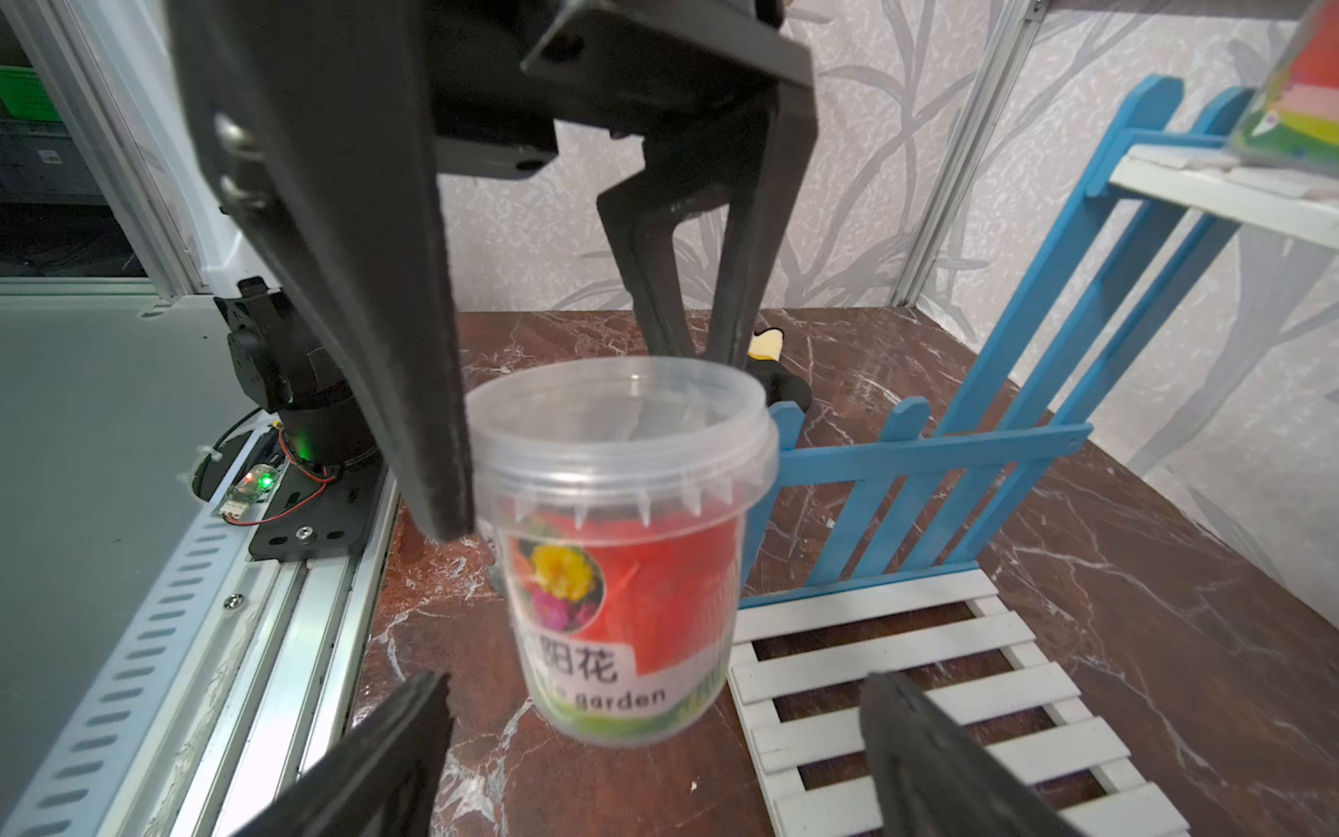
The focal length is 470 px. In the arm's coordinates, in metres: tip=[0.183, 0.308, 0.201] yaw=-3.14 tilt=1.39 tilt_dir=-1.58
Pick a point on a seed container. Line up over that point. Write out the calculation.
Seed container: pixel (623, 551)
Spot straight below the gripper: (657, 690)
Error right in the image ≈ -0.009 m
Error up in the image ≈ 0.005 m
Image right, in the arm's axes = (cos(yaw), sin(yaw)) = (cos(-3.14), sin(-3.14)) = (-1.000, -0.002)
Image up, in the arm's axes = (-sin(yaw), cos(yaw)) = (0.002, -1.000)
Move = error right * image right + error up * image up = -0.009 * (-1.000, -0.002) + 0.005 * (0.002, -1.000) = (0.009, -0.005) m
New position = tip + move = (0.183, 0.308) + (0.009, -0.005) = (0.192, 0.303) m
Length of the move = sqrt(0.009^2 + (-0.005)^2) = 0.010 m
Lined up before the move (within 0.02 m)? 0.010 < 0.02, so yes
